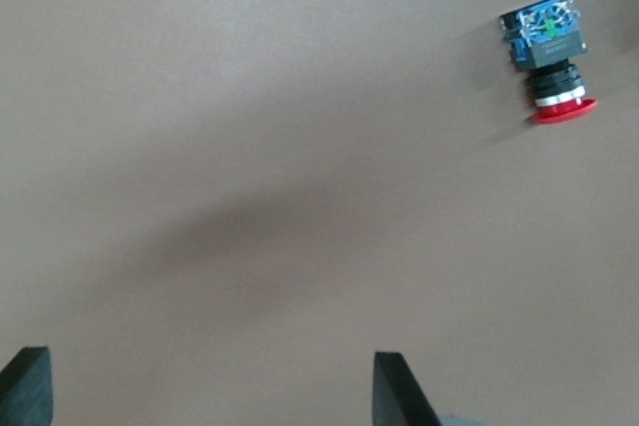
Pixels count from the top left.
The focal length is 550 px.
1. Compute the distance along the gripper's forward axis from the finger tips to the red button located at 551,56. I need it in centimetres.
19.0 centimetres
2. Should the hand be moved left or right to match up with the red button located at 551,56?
right
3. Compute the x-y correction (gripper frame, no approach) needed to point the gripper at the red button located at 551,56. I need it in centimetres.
20.0 centimetres right and 10.7 centimetres up
